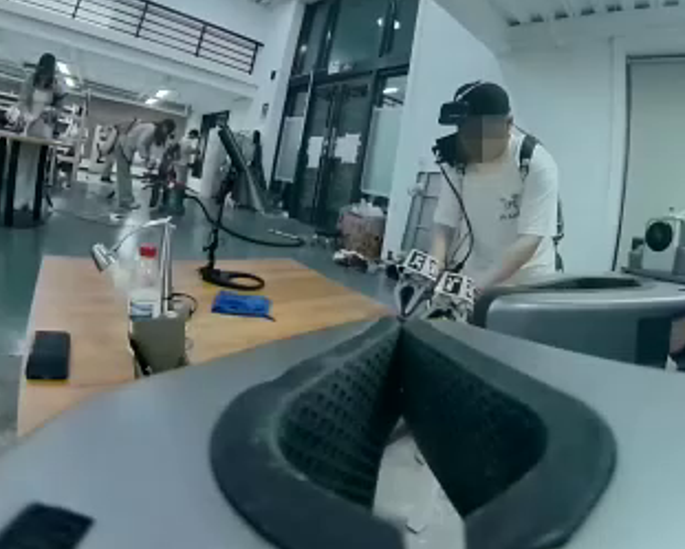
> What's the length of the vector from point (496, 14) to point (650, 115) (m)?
1.70 m
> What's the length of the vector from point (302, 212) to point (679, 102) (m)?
5.29 m
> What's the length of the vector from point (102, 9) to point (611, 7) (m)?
7.30 m
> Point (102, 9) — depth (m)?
3.95 m
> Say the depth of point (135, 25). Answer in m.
4.38 m
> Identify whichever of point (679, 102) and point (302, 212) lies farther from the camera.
Point (302, 212)
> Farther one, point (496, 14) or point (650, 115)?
Point (496, 14)
